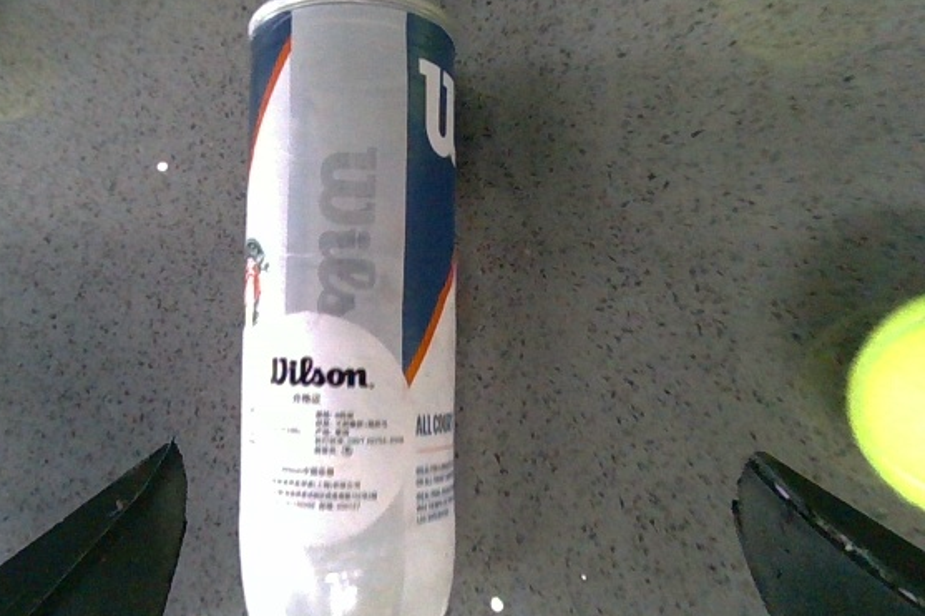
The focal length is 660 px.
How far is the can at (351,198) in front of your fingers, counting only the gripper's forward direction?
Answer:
119 mm
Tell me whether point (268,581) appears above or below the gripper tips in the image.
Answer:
below
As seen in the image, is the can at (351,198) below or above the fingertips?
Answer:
above
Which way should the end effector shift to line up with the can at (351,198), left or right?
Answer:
left
